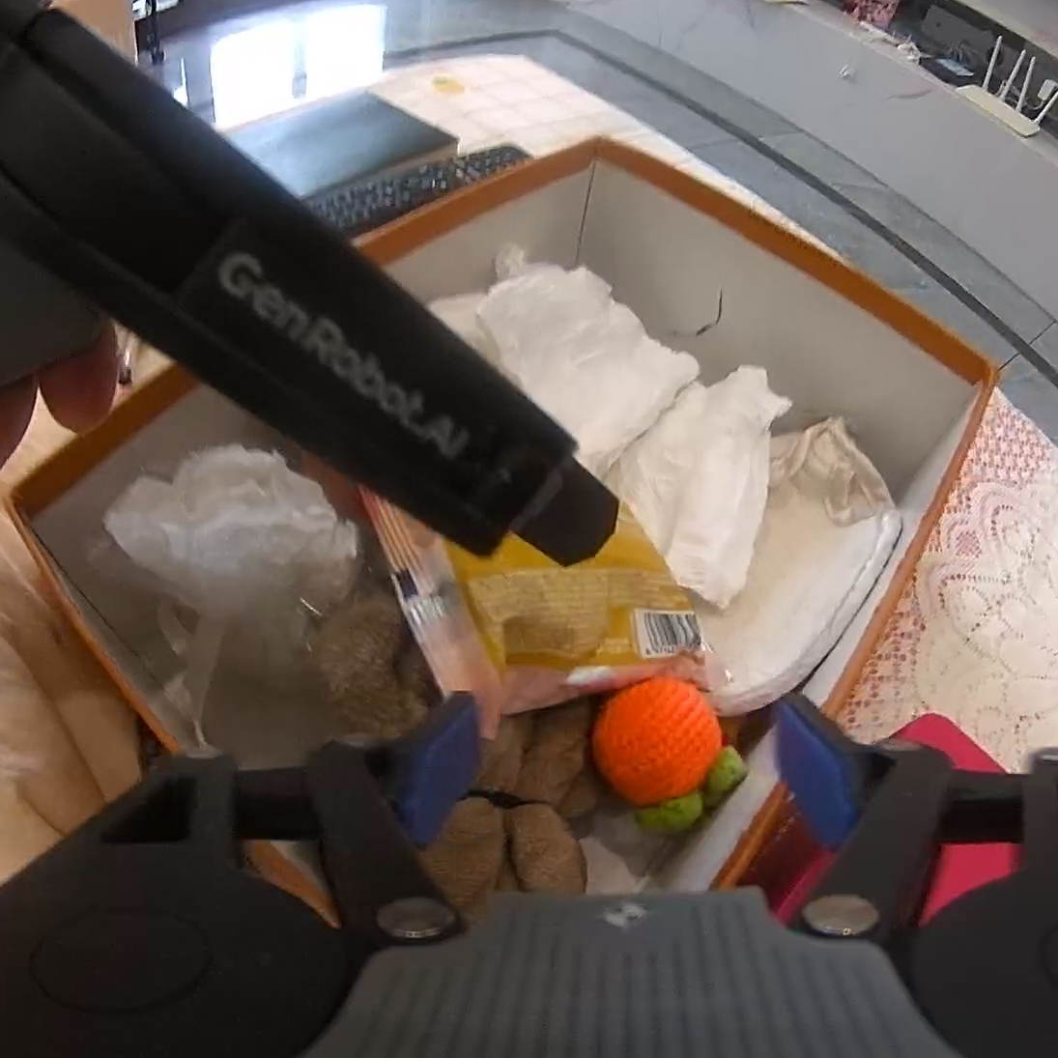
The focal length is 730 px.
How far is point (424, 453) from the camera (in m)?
0.09
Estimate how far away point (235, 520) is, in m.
0.17
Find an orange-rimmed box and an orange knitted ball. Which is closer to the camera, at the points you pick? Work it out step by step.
Orange-rimmed box: pixel (725, 284), depth ≈ 31.4 cm
Orange knitted ball: pixel (654, 732), depth ≈ 21.4 cm
Compare the depths: 21.4 < 31.4
Closer to the camera: orange knitted ball
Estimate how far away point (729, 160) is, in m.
1.38
